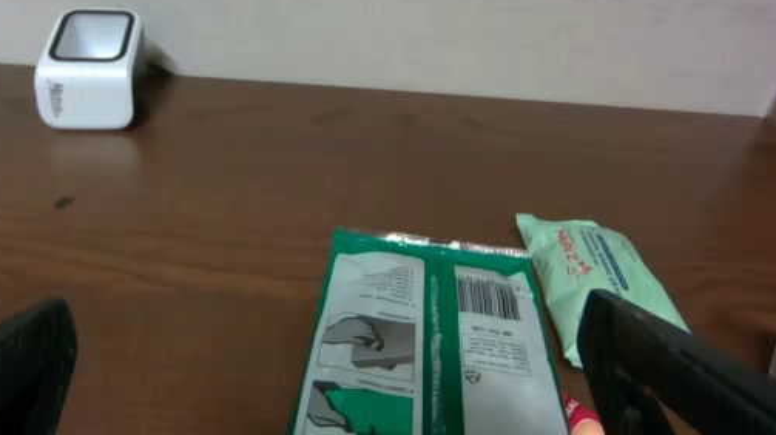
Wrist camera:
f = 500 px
Along the line the hand is pointing, how far ahead of the fingertips does the packet at (431,364) lie, in mm? Just the number.
124

The packet at (431,364), left of the hand or right of it?
right

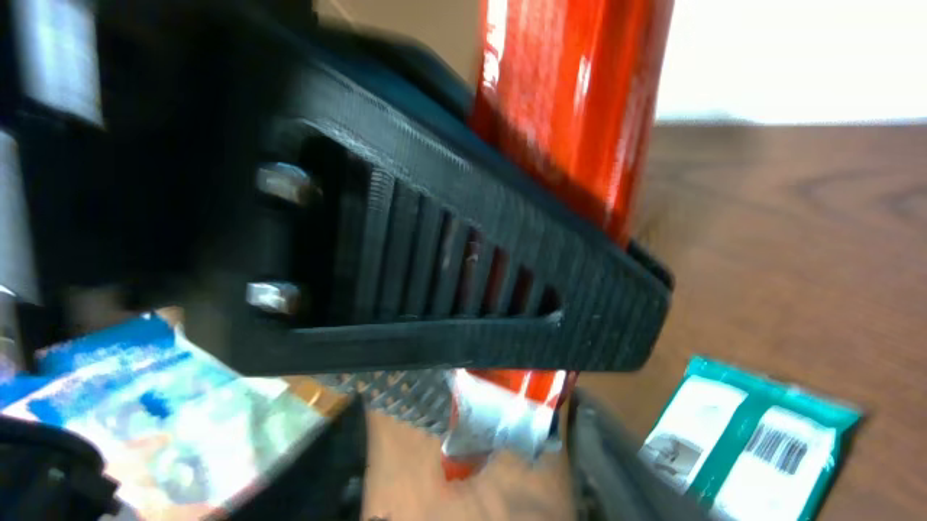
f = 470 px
Along the line the hand is pointing, how far ahead of the fingertips does the packet at (748,439) lie, in mm? Just the number.
213

The packet at (748,439), left of the hand or right of it?
right

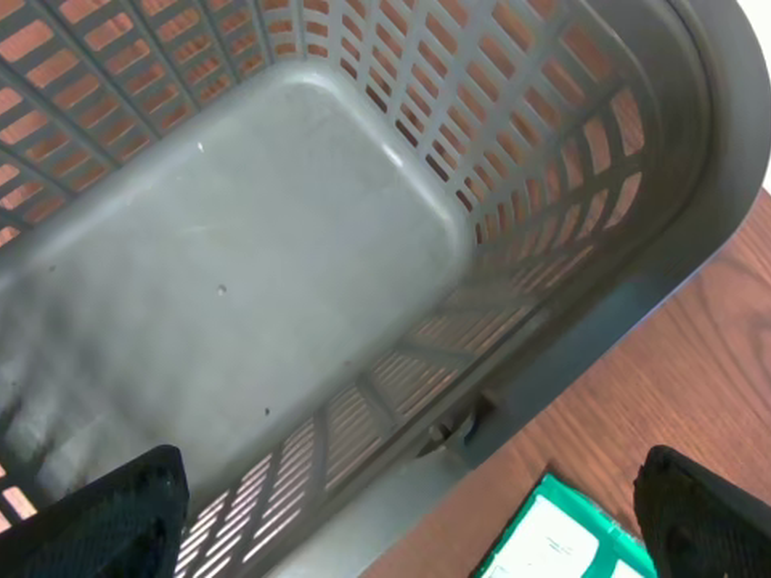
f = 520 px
Along the line the hand is pointing, how far ahead of the fingertips does the grey basket at (254,289) lie, in mm? Just the number.
288

The grey basket at (254,289), left of the hand or right of it?
left

